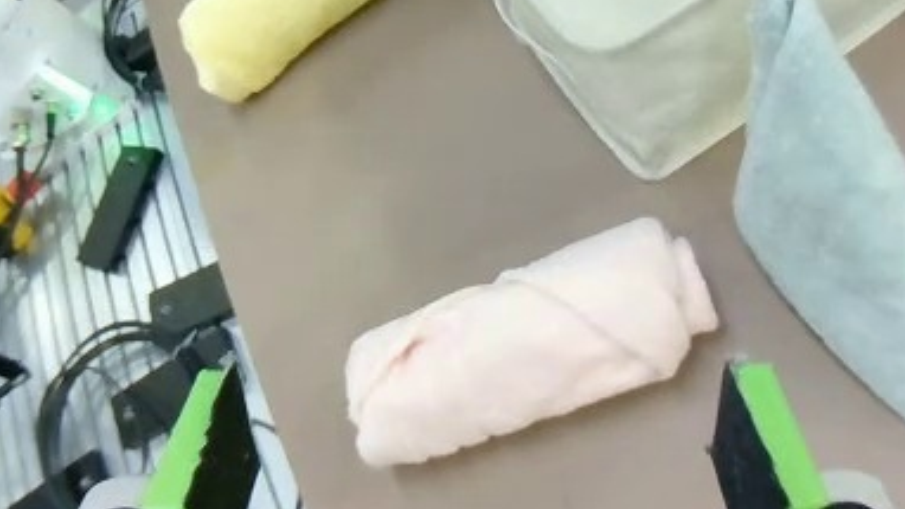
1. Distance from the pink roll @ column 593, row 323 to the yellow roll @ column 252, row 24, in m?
0.384 m.
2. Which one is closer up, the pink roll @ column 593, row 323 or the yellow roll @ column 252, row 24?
The pink roll.
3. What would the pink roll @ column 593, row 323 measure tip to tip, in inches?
8.4 in.
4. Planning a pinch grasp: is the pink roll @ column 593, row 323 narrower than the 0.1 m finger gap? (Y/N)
Y.
